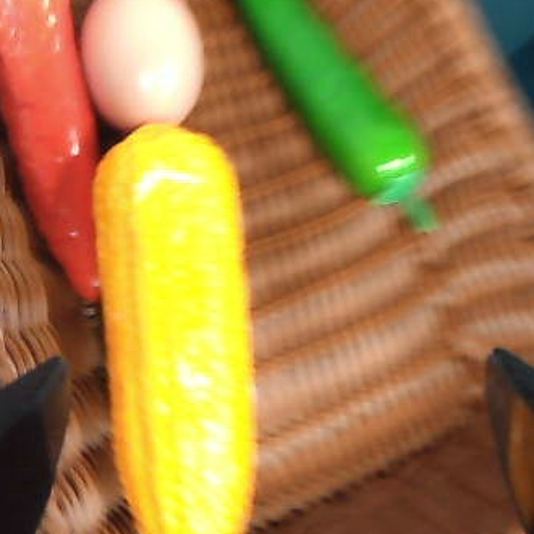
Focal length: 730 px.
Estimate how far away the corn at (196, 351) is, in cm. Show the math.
Real size ≈ 4.4 cm
Opposite edges: (108, 359), (250, 347)
Size in pixels = sqrt((250 - 108)^2 + (359 - 347)^2) = 143 px
Distance from the camera = focal length * real size / size in pixels = 730 * 4.4 / 143 = 22.5 cm
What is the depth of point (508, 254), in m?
0.27
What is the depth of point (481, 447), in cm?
26.1
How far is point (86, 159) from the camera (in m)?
0.25
